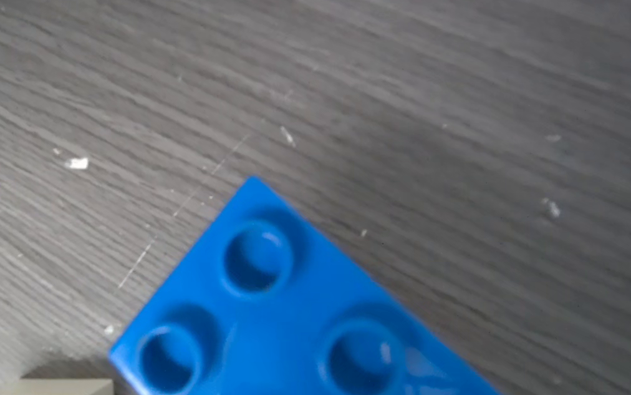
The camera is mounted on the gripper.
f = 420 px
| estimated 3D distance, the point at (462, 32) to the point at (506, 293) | 0.058 m |
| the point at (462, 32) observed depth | 0.117 m |
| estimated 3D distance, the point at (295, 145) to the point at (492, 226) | 0.048 m |
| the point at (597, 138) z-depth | 0.114 m |
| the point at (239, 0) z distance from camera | 0.117 m |
